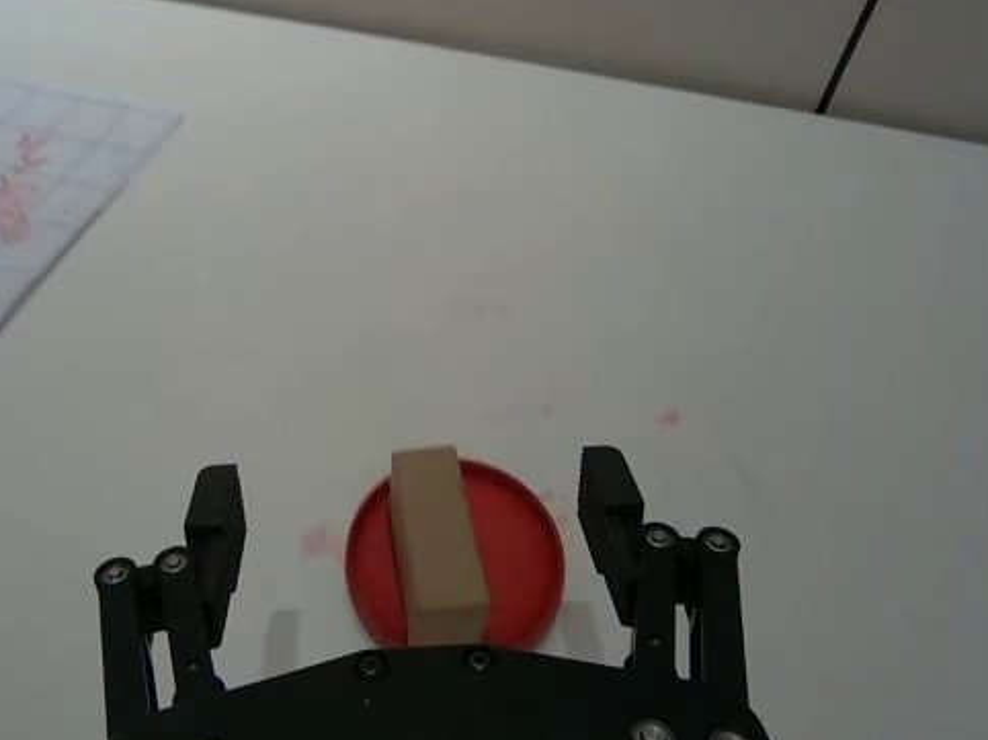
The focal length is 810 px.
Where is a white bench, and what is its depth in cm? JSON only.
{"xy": [351, 191], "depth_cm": 36.1}
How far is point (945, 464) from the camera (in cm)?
28.2
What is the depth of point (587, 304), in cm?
32.4
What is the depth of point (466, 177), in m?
0.37
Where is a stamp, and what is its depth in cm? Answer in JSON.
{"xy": [433, 552], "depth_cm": 20.5}
